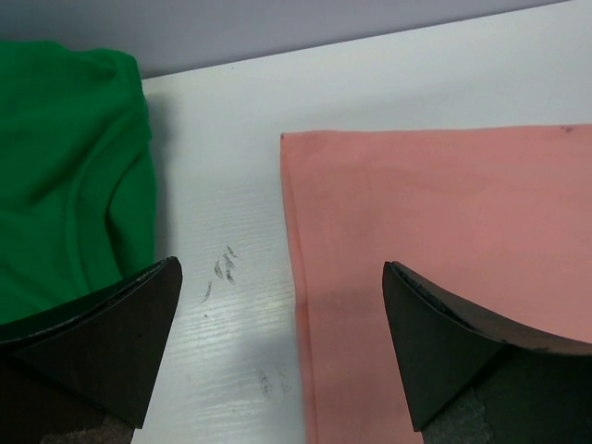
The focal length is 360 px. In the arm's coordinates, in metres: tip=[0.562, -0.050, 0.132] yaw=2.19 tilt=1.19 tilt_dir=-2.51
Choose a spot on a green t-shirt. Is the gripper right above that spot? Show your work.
Green t-shirt: pixel (79, 184)
Where the gripper would land: (289, 297)
Offset right in the image ≈ -0.131 m
Offset up in the image ≈ 0.061 m
Image right, in the arm's axes = (cos(yaw), sin(yaw)) = (cos(2.19), sin(2.19)) = (-0.580, 0.814)
Image up, in the arm's axes = (-sin(yaw), cos(yaw)) = (-0.814, -0.580)
Move = offset right × image right + offset up × image up = -0.131 × (-0.580, 0.814) + 0.061 × (-0.814, -0.580) = (0.026, -0.142) m
Target = tip + move = (0.562, -0.050) + (0.026, -0.142) = (0.588, -0.192) m
Distance to move = √(0.026² + (-0.142)²) = 0.144 m
Lined up (within 0.02 m)? 0.144 ≥ 0.02, so no
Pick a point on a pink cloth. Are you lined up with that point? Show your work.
Pink cloth: pixel (484, 210)
Where the gripper would land: (289, 297)
Offset right in the image ≈ 0.147 m
Offset up in the image ≈ 0.066 m
Image right, in the arm's axes = (cos(yaw), sin(yaw)) = (cos(2.19), sin(2.19)) = (-0.580, 0.814)
Image up, in the arm's axes = (-sin(yaw), cos(yaw)) = (-0.814, -0.580)
Move = offset right × image right + offset up × image up = 0.147 × (-0.580, 0.814) + 0.066 × (-0.814, -0.580) = (-0.139, 0.081) m
Target = tip + move = (0.562, -0.050) + (-0.139, 0.081) = (0.423, 0.031) m
Distance to move = √((-0.139)² + 0.081²) = 0.161 m
Lined up (within 0.02 m)? 0.161 ≥ 0.02, so no
